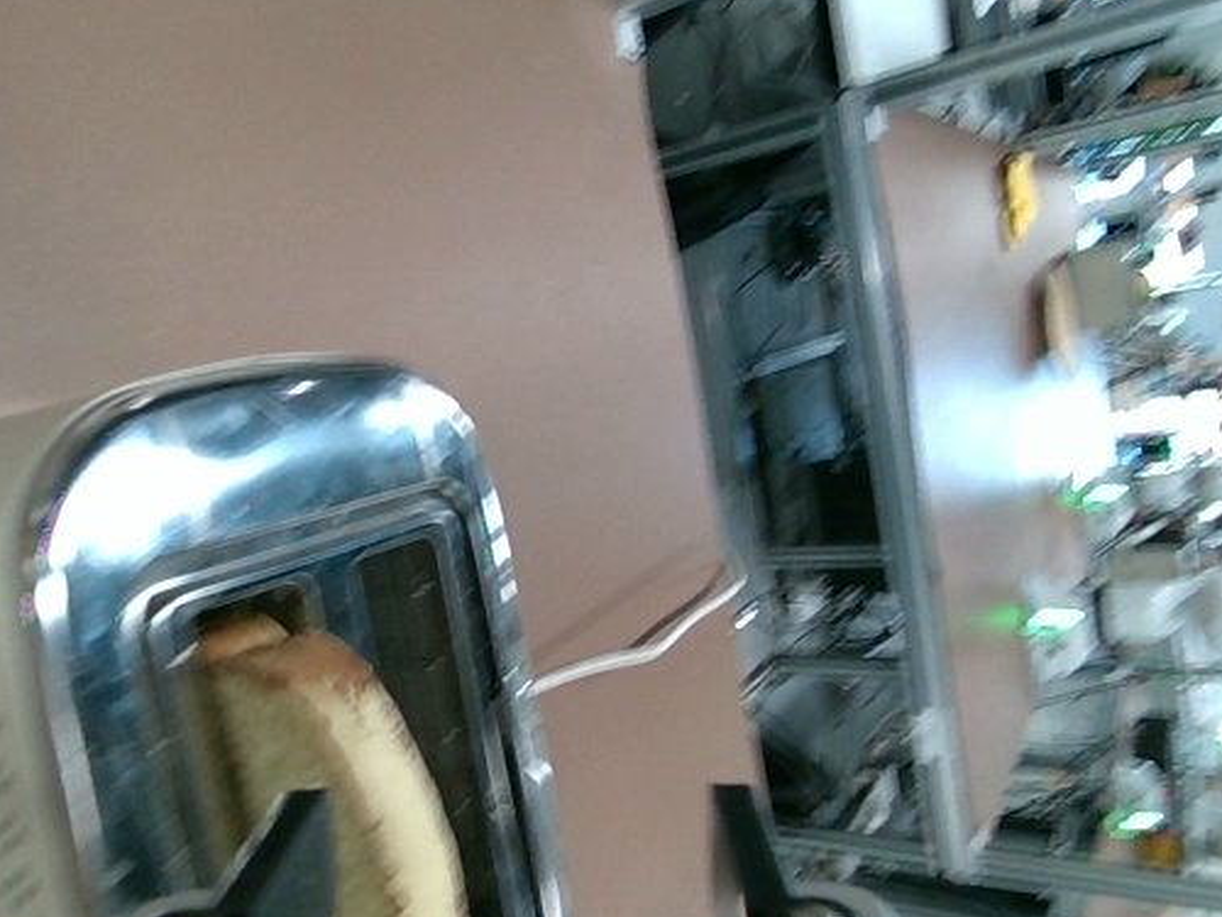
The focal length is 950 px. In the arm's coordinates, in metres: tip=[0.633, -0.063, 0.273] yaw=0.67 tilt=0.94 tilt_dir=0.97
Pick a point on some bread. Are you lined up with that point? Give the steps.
Bread: at (311, 720)
Where the gripper would land if it went straight down: (213, 770)
Offset right in the image ≈ 0.003 m
Offset up in the image ≈ 0.014 m
Image right, in the arm's axes = (cos(yaw), sin(yaw)) = (cos(0.67), sin(0.67)) = (0.784, 0.621)
Image up, in the arm's axes = (-sin(yaw), cos(yaw)) = (-0.621, 0.784)
Move = offset right × image right + offset up × image up = 0.003 × (0.784, 0.621) + 0.014 × (-0.621, 0.784) = (-0.006, 0.013) m
New position = tip + move = (0.633, -0.063) + (-0.006, 0.013) = (0.627, -0.050) m
Length of the move = √((-0.006)² + 0.013²) = 0.014 m
Lined up (within 0.02 m)? 0.014 < 0.02, so yes
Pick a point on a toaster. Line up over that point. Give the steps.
Toaster: at (10, 585)
Where the gripper would land if it went straight down: (213, 770)
Offset right in the image ≈ -0.043 m
Offset up in the image ≈ 0.043 m
Image right, in the arm's axes = (cos(yaw), sin(yaw)) = (cos(0.67), sin(0.67)) = (0.784, 0.621)
Image up, in the arm's axes = (-sin(yaw), cos(yaw)) = (-0.621, 0.784)
Move = offset right × image right + offset up × image up = -0.043 × (0.784, 0.621) + 0.043 × (-0.621, 0.784) = (-0.060, 0.007) m
New position = tip + move = (0.633, -0.063) + (-0.060, 0.007) = (0.573, -0.056) m
Length of the move = √((-0.060)² + 0.007²) = 0.060 m
Lined up already (within 0.02 m)? 0.060 ≥ 0.02, so no
